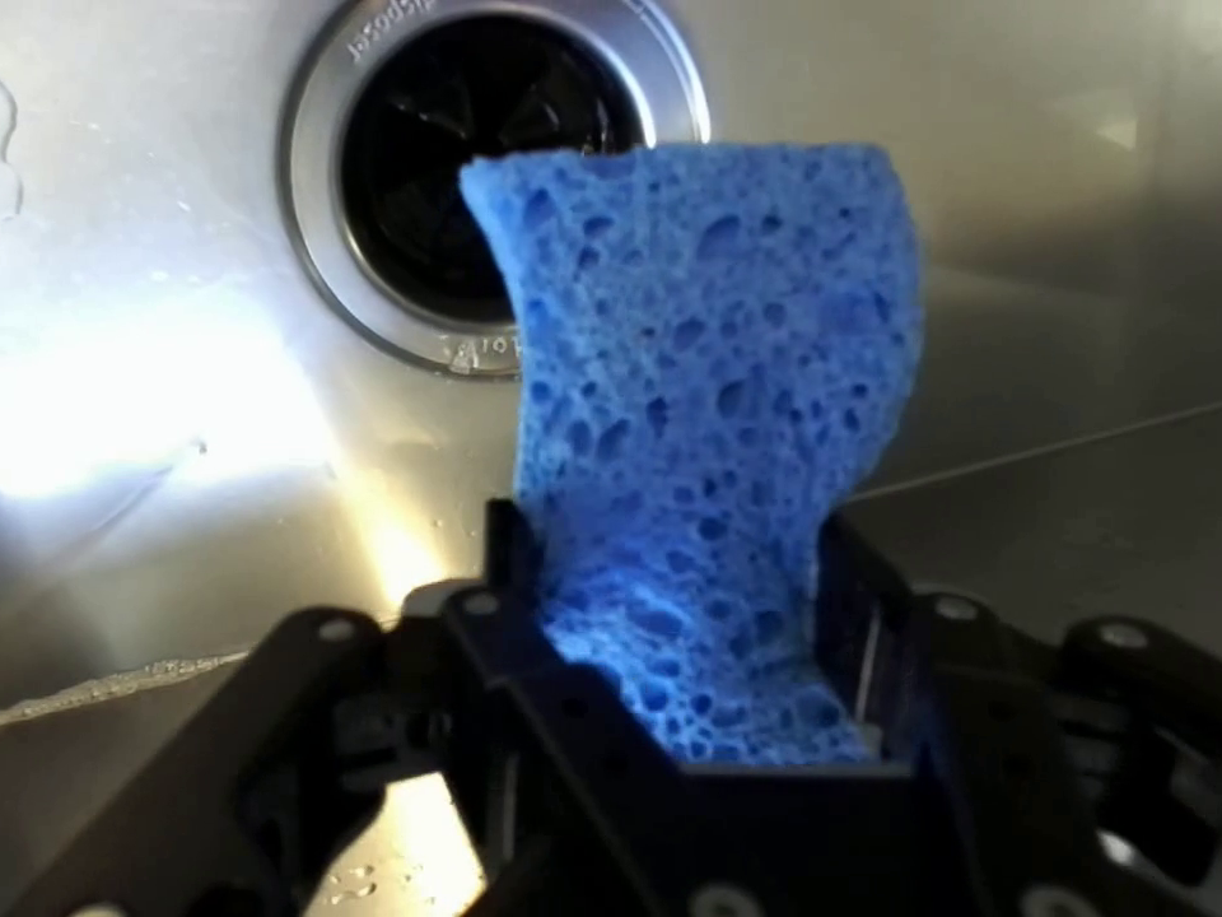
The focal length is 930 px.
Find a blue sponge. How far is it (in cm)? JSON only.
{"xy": [707, 306], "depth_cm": 14.7}
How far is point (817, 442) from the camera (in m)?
0.150
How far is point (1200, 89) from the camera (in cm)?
26.2
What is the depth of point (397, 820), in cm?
26.7
